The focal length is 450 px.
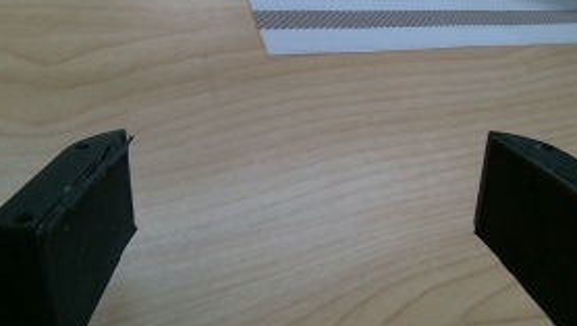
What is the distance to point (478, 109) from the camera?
0.212m

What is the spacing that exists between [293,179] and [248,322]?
5.2 cm

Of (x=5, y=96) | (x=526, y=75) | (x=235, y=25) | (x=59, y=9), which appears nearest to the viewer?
(x=5, y=96)

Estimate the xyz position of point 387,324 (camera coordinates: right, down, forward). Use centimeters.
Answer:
(3.1, 5.2, 14.9)

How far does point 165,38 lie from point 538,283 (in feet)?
0.488

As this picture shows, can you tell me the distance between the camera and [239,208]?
0.152 meters

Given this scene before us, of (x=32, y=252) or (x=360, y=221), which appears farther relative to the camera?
(x=360, y=221)

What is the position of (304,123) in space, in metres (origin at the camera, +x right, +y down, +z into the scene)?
(0.006, -0.016, 0.177)

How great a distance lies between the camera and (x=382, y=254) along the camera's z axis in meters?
0.161

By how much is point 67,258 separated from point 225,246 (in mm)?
78

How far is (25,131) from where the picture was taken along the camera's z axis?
140 mm

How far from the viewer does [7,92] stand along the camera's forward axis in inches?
5.68

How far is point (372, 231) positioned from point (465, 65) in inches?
4.36

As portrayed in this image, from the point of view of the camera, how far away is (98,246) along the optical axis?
0.080m

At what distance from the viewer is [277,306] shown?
0.141 m

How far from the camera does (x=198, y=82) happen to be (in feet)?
0.559

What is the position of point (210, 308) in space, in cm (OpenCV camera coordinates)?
(-2.3, 4.3, 13.5)

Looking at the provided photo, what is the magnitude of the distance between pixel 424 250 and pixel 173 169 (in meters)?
0.094

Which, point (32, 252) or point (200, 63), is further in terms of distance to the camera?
point (200, 63)

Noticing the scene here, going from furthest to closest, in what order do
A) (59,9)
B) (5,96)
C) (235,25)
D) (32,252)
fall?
(235,25) > (59,9) > (5,96) > (32,252)

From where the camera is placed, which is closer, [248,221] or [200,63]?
[248,221]

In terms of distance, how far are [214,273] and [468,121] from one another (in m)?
0.134

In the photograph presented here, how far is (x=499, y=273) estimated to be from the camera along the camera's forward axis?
17.2 cm
